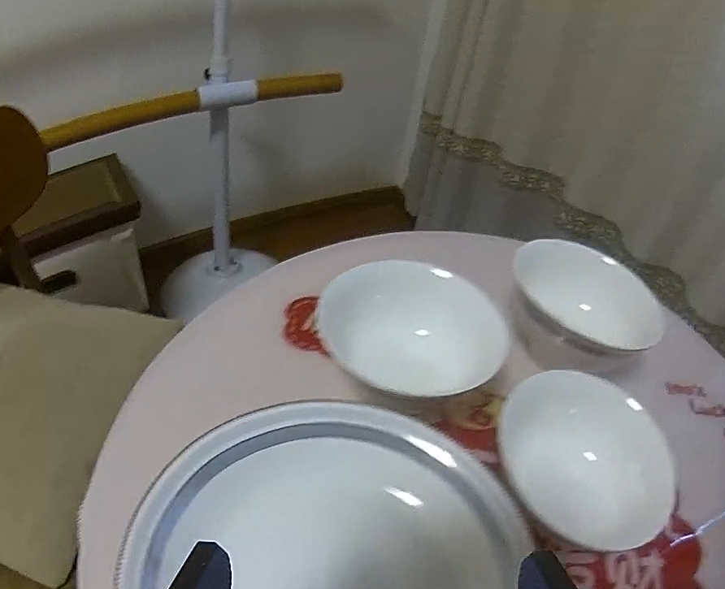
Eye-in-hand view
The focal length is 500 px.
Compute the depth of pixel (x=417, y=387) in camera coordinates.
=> approximately 15.0 inches
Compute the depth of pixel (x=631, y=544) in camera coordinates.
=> approximately 9.8 inches
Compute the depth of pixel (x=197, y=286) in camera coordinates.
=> approximately 64.3 inches
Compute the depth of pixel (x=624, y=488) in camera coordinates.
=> approximately 11.3 inches
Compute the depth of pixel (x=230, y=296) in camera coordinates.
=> approximately 18.0 inches
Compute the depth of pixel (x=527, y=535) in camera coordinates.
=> approximately 10.4 inches
